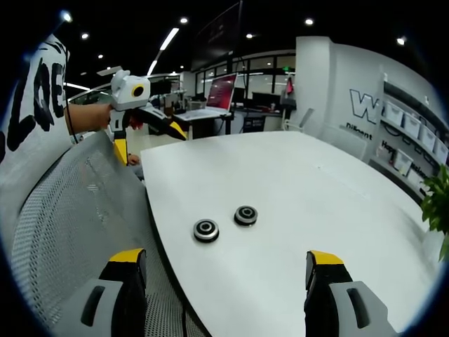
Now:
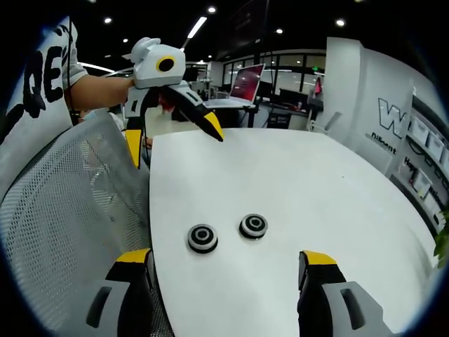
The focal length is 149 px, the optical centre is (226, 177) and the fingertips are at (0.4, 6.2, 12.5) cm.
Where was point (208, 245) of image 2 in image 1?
[212, 235]
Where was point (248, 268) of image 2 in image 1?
[248, 249]
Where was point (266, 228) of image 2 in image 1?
[256, 215]
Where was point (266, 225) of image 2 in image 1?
[256, 212]
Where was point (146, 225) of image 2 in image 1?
[148, 226]
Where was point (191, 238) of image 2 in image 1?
[196, 231]
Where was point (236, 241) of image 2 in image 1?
[233, 229]
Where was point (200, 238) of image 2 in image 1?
[204, 229]
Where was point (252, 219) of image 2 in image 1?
[244, 209]
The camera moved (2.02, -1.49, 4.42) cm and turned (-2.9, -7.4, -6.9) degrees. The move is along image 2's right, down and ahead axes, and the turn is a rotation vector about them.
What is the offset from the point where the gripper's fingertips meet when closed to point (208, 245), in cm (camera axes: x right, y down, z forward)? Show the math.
In image 1: (212, 235)
Lens distortion: too large to triangulate
Estimated depth ~ 18.2 cm
Right of the camera ~ -2.3 cm
Down from the camera ~ 9.0 cm
From the fingertips = (right, down, depth) - fingertips = (-2.3, 9.0, 18.2) - (0.4, 6.2, 12.5) = (-2.7, 2.8, 5.7) cm
If I closed now, would that point be between the fingertips? no
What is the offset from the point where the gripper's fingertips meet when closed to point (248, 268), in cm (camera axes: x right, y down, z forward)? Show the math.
In image 1: (248, 249)
Lens distortion: too large to triangulate
Estimated depth ~ 17.3 cm
Right of the camera ~ 3.0 cm
Down from the camera ~ 12.3 cm
From the fingertips = (right, down, depth) - fingertips = (3.0, 12.3, 17.3) - (0.4, 6.2, 12.5) = (2.6, 6.1, 4.8) cm
If I closed now, would that point be between the fingertips? no
